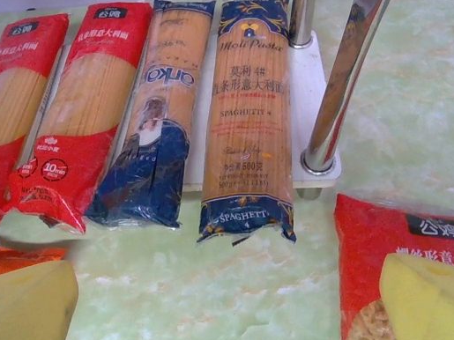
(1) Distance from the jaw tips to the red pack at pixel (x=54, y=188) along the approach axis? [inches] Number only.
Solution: 6.7
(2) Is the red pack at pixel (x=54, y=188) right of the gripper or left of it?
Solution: left
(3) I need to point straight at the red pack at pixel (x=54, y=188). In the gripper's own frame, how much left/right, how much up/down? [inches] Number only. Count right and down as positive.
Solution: (-5.5, 3.2)
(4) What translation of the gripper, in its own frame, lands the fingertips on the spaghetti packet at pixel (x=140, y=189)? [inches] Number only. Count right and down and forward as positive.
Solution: (-2.6, 3.1, 6.4)
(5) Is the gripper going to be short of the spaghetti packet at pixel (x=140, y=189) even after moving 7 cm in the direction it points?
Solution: yes
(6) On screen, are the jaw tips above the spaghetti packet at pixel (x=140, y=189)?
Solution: no
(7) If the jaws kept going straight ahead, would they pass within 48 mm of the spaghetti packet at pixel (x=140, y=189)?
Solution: no
